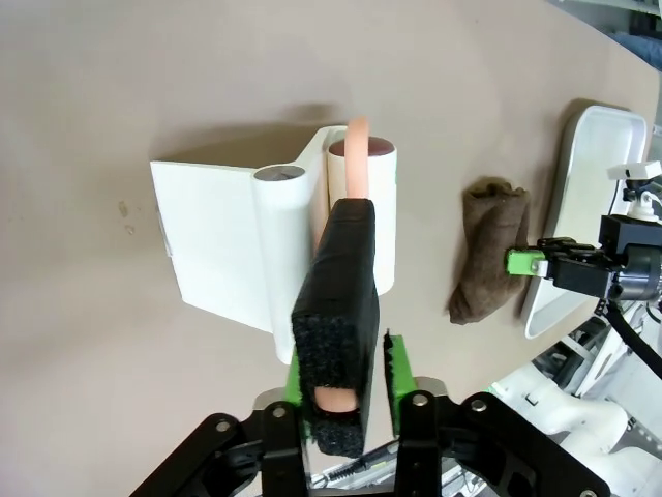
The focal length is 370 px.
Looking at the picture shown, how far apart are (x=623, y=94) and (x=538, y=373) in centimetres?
67.1

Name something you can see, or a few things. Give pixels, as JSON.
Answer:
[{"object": "lint roller", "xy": [382, 233]}]

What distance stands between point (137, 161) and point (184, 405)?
21.8cm

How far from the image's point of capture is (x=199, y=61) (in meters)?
0.18

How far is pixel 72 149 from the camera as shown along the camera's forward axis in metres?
0.17

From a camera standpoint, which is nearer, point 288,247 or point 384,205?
point 288,247

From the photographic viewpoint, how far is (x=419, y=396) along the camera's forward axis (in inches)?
4.23

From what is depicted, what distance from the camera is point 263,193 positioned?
152 mm

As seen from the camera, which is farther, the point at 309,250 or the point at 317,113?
the point at 317,113

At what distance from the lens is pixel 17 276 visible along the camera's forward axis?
0.594 ft

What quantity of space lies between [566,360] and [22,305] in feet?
8.41

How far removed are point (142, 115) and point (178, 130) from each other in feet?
0.08

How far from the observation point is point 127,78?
16.8 centimetres

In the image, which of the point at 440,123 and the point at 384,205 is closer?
the point at 384,205

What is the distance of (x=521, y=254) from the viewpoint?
323 mm

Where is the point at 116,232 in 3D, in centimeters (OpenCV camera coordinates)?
(-14.2, -2.2, 20.8)

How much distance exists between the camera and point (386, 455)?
84.0cm

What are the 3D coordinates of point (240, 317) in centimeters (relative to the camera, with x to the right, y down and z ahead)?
(-6.2, 3.1, 22.8)
